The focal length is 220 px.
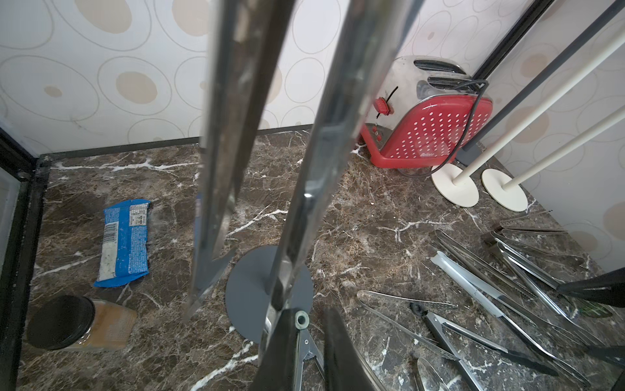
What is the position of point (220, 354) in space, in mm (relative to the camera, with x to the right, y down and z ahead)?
(-122, 205, 299)

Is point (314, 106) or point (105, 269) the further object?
point (314, 106)

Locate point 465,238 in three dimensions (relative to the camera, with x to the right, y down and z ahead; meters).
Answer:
(0.364, 0.094, 0.509)

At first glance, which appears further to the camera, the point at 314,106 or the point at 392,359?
the point at 314,106

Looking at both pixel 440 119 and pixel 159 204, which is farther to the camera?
pixel 440 119

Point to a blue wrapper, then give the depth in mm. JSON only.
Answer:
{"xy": [123, 241], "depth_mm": 330}

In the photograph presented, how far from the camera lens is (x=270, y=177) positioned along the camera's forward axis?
47.1cm

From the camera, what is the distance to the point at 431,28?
1.795ft

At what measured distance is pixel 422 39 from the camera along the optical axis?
56.3 centimetres

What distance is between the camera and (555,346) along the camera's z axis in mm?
418

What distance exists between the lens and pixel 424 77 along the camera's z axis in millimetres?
456

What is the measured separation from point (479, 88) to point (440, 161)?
185mm

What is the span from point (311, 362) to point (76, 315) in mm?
278

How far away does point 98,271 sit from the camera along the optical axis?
0.316 m

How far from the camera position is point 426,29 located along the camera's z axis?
0.543 m

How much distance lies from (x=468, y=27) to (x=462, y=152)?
0.317 meters

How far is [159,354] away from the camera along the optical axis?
0.285 m

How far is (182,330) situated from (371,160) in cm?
48.9
